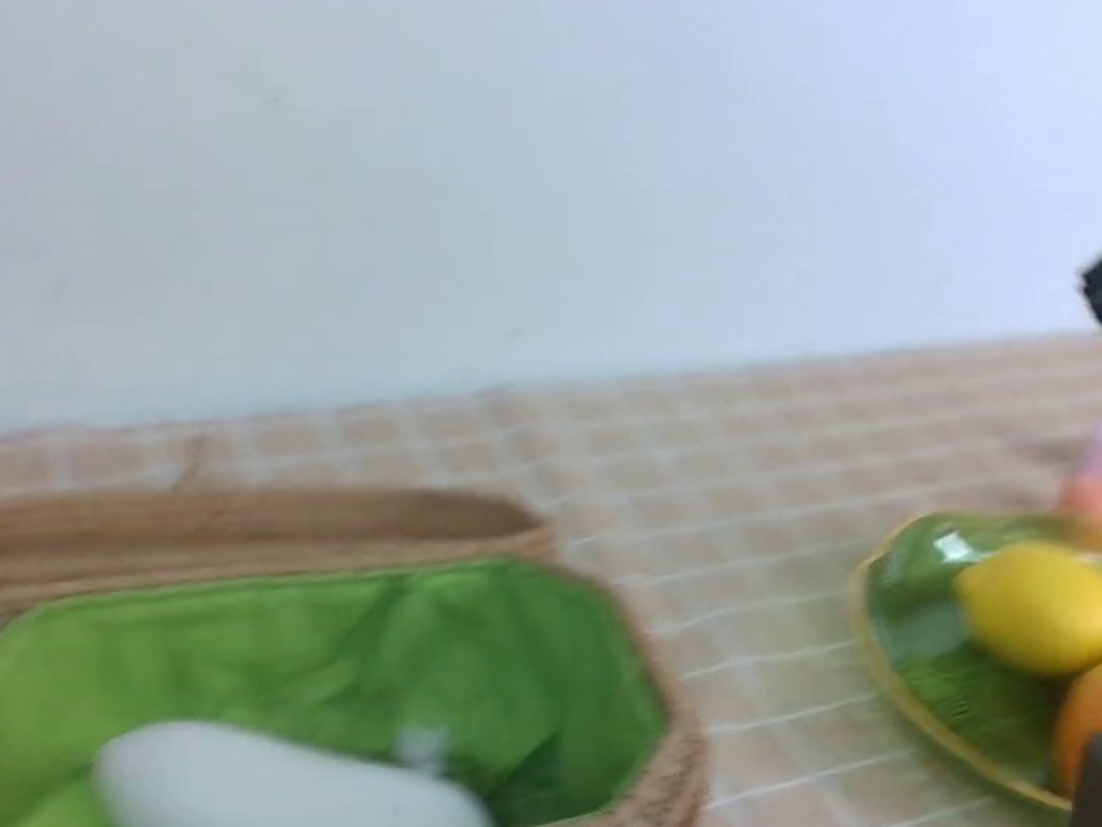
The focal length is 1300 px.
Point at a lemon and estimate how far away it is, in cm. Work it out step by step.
Location: (1050, 610)
Opposite edges: (1012, 543), (1085, 668)
Apparent span = sqrt((1085 - 1012)^2 + (668 - 543)^2) = 145 px
Actual span ≈ 7.6 cm
Depth = focal length * actual span / apparent span = 1300 * 7.6 / 145 = 68.1 cm
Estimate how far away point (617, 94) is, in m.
0.79
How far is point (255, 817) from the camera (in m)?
0.41
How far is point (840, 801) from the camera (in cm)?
61.7
